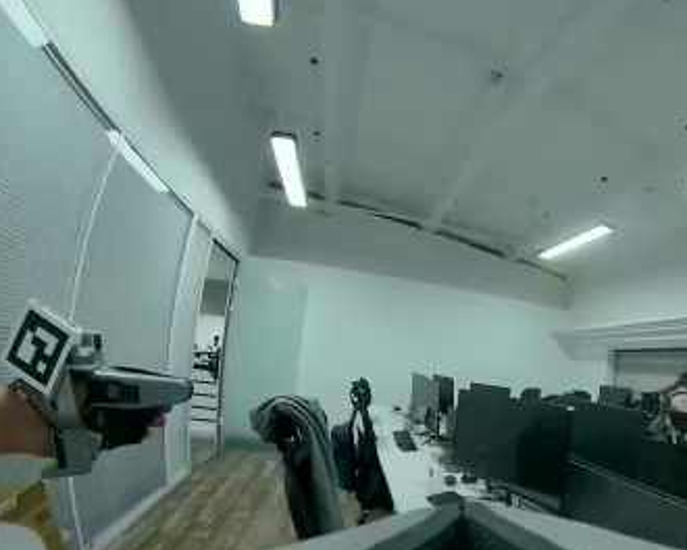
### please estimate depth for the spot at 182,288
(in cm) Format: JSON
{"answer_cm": 292.6}

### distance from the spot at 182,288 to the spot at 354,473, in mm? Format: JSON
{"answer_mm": 2182}

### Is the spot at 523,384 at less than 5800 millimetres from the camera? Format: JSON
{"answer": true}

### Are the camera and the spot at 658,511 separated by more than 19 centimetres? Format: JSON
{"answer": true}

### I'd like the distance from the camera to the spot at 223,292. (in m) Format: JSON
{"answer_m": 4.272}

